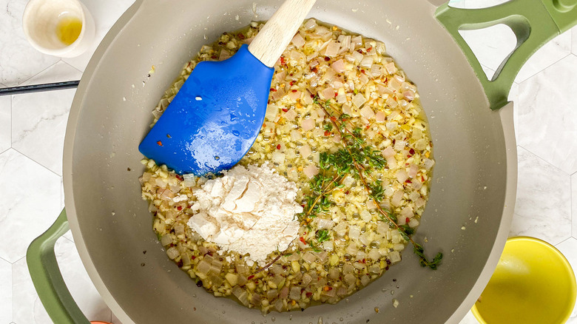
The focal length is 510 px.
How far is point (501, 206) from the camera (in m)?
0.287
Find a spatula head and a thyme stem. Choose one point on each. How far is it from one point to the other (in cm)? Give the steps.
Spatula head: pixel (212, 116), depth ≈ 30.9 cm
Thyme stem: pixel (370, 191), depth ≈ 32.5 cm
Offset across the image ≈ 10.9 cm
Depth offset = 32.5 − 30.9 = 1.6 cm
Total distance = √(offset across the image² + depth offset²) = √(10.9² + 1.6²) = 11.0 cm
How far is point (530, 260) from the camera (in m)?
0.335
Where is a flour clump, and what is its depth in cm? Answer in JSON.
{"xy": [248, 211], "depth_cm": 30.2}
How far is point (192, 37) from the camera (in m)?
0.325
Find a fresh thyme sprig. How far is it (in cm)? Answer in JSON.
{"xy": [359, 170], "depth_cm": 32.0}
